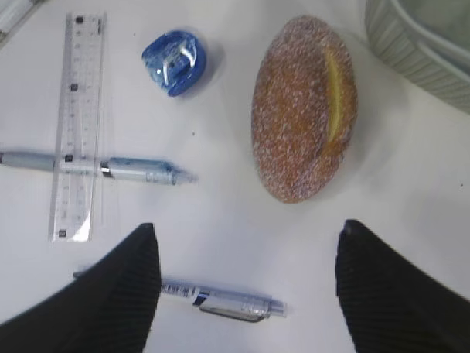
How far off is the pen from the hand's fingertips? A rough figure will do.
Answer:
It measures 7 in.
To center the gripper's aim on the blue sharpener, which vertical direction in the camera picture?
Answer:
Up from the camera's view.
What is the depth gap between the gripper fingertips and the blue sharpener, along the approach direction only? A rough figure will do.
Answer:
That'd be 6 in.
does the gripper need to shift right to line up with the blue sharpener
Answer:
nope
